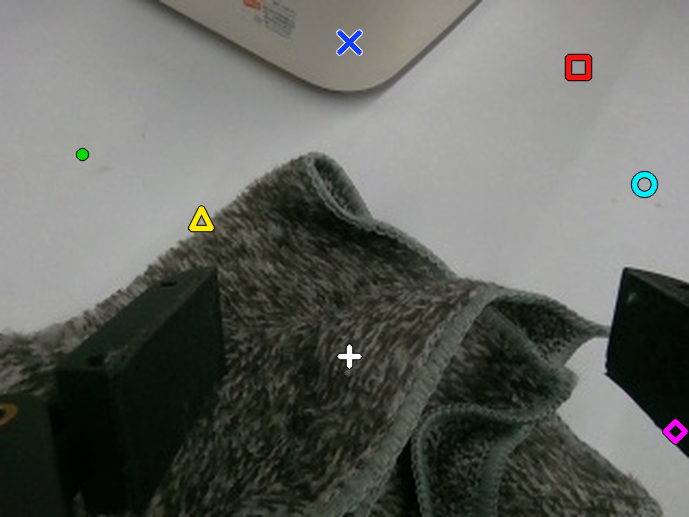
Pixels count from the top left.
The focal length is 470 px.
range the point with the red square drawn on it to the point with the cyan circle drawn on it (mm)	83
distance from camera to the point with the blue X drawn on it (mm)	184
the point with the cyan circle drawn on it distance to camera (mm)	211
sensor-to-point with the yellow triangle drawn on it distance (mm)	181
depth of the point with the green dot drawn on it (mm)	193
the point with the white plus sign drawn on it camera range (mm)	117
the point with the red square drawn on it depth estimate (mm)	252
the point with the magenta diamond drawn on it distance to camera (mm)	77
